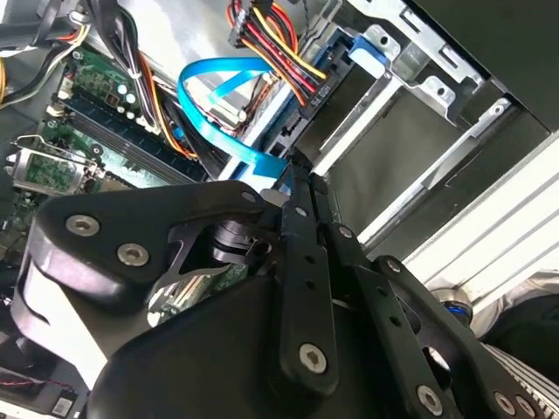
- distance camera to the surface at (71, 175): 34.3 cm
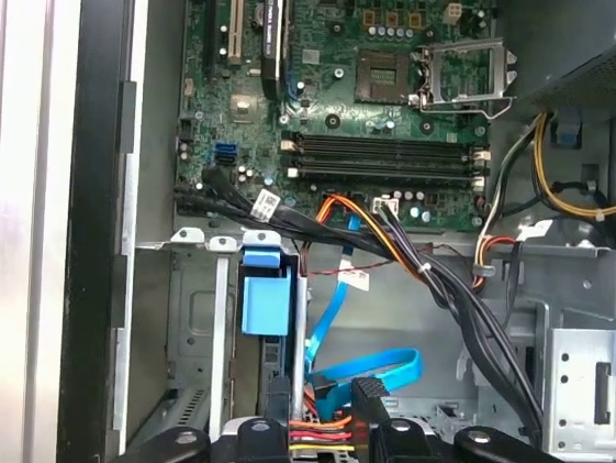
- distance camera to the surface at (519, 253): 28.3 cm
